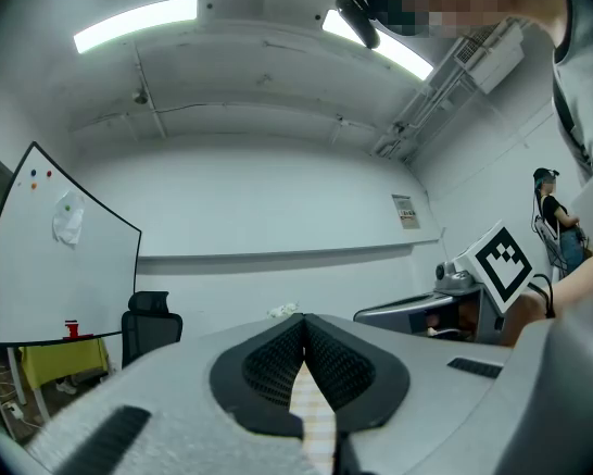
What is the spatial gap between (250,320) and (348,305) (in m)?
1.00

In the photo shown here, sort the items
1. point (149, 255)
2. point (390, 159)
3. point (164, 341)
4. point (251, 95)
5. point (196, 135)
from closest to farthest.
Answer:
point (164, 341)
point (149, 255)
point (251, 95)
point (196, 135)
point (390, 159)

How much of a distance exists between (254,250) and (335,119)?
6.354 feet

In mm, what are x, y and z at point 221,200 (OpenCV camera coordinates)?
(-776, -377, 1572)

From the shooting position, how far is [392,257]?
1.97 meters

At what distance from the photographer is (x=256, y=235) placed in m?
1.54

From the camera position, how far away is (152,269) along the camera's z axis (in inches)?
51.71

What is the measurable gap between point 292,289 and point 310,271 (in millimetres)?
262

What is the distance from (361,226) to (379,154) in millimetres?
1694

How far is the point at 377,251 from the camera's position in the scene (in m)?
1.93

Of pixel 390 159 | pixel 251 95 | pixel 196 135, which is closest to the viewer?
pixel 251 95

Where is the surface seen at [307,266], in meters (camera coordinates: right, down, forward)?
(0.118, 0.306, 1.677)

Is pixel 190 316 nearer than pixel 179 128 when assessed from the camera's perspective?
Yes

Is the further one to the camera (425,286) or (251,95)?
(425,286)

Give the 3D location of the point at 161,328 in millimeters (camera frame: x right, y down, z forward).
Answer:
(-891, 603, 820)

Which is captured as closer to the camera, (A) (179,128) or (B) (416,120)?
(A) (179,128)

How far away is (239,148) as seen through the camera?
186.3 centimetres

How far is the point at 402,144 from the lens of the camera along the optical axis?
2.35 meters

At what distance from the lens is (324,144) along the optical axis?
2.28 metres

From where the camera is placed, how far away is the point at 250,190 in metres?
1.69

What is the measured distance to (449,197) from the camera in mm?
2038

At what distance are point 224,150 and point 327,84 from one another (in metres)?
1.58

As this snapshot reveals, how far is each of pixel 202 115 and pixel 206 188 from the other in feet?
3.36
